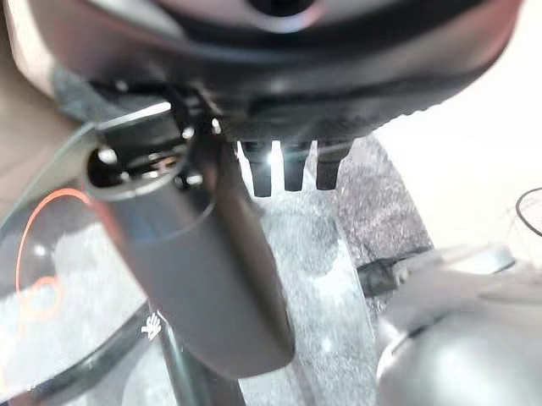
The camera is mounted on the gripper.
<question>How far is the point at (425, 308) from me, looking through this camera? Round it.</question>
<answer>~15 centimetres</answer>
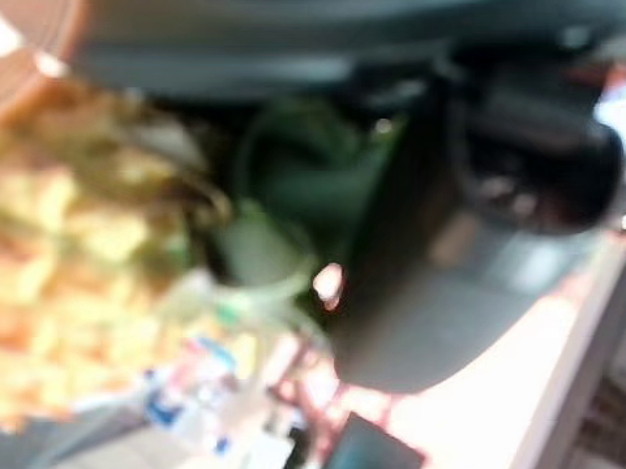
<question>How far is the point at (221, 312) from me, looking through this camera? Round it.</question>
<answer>~11 centimetres</answer>
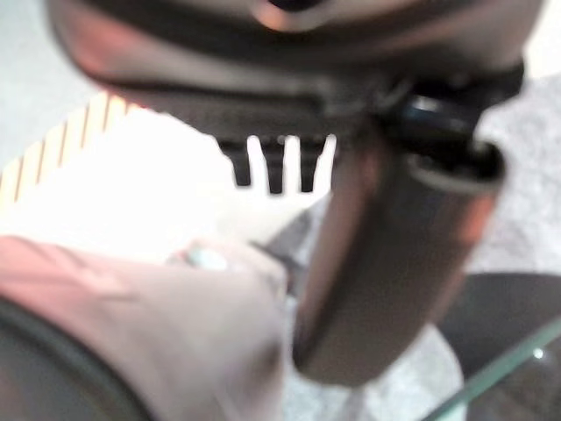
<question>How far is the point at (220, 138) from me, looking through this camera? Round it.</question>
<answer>~7 centimetres</answer>
